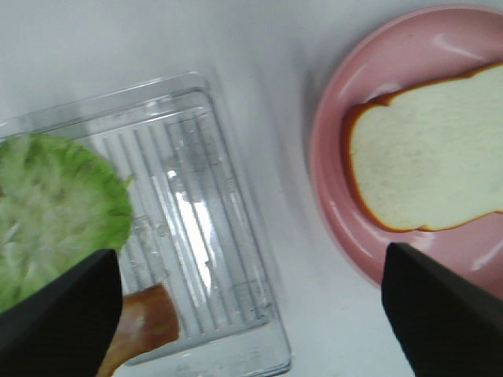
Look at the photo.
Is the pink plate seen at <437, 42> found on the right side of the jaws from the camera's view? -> Yes
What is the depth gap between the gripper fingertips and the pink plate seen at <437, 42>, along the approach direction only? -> 187 mm
